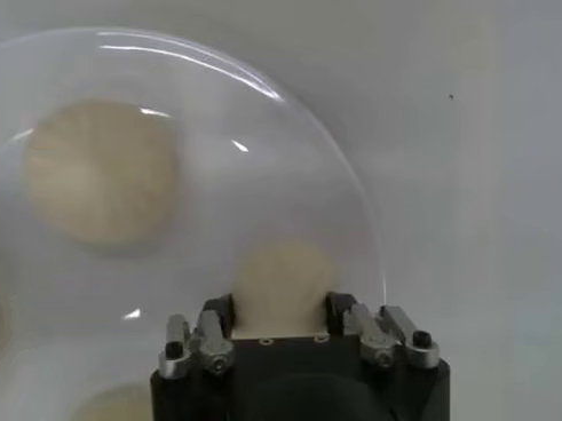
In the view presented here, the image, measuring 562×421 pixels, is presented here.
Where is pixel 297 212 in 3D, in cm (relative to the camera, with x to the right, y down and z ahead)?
(1.0, 0.1, 25.7)

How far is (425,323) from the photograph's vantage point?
288mm

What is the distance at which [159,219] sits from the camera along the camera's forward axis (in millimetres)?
230

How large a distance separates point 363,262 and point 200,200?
12.1cm

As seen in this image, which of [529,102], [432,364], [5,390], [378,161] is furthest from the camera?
[529,102]

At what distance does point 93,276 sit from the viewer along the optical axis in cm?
22.3

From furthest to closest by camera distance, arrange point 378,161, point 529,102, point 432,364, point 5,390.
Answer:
point 529,102 → point 378,161 → point 5,390 → point 432,364

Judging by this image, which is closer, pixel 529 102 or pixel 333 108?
pixel 333 108

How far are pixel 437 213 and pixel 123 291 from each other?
0.761 ft

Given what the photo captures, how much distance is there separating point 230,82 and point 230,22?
47 mm

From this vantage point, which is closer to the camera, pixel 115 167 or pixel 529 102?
pixel 115 167

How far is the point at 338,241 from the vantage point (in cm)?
26.6

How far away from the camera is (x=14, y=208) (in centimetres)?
20.8

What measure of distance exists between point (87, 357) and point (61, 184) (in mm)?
105

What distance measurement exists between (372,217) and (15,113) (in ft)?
0.77

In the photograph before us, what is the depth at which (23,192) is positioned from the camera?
8.21 inches

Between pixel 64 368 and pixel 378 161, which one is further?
pixel 378 161

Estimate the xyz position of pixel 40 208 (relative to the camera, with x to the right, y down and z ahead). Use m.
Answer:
(-0.140, -0.001, 0.211)

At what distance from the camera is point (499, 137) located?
1.026 feet

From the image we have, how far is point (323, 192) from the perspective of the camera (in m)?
0.26

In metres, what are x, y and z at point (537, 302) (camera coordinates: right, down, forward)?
(0.211, 0.076, 0.319)

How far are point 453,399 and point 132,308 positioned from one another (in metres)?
0.25

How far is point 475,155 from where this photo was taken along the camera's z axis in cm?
30.5
